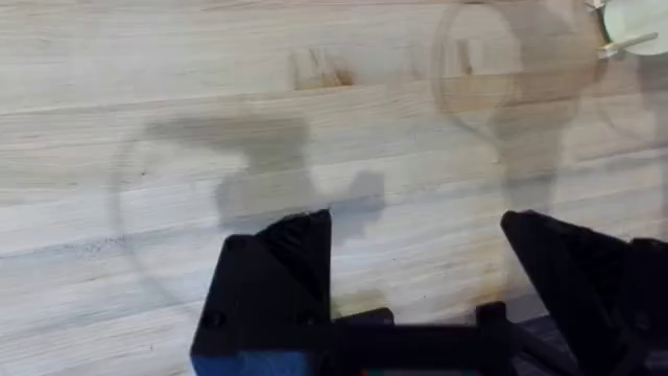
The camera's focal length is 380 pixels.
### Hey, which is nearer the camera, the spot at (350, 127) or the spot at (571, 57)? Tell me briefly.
The closer one is the spot at (350, 127).

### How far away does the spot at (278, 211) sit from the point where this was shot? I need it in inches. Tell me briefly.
Around 17.9 inches.

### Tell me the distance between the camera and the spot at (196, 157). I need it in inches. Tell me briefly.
The camera is 16.7 inches from the spot at (196, 157).

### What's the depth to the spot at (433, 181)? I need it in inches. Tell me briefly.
That's 19.7 inches.

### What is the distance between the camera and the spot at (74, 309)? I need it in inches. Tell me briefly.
Close to 16.1 inches.

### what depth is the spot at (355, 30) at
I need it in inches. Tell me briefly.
18.0 inches.

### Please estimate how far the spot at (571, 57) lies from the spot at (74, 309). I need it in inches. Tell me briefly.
My estimate is 27.7 inches.

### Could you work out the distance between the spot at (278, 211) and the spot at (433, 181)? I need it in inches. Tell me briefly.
8.2 inches or so.

